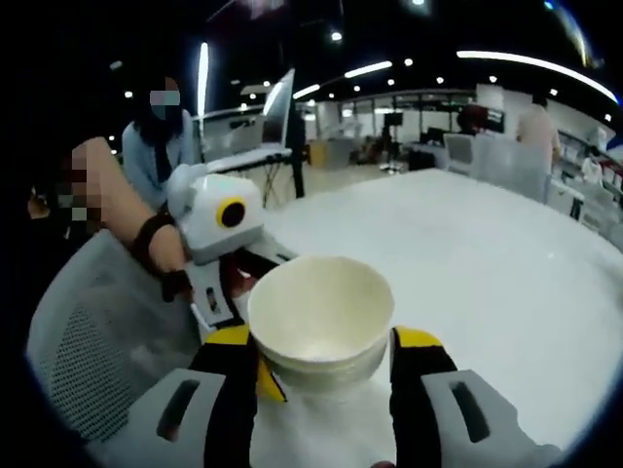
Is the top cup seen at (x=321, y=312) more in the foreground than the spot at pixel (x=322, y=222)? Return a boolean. True
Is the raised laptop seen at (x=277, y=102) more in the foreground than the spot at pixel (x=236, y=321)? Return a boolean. False
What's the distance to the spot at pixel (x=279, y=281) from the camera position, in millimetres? ~111 millimetres
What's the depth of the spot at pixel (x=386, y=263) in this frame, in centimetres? ~30.4 centimetres
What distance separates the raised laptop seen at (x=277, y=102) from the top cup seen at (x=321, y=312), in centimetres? ~63.9 centimetres
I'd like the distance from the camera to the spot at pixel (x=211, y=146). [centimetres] ~483.9 centimetres
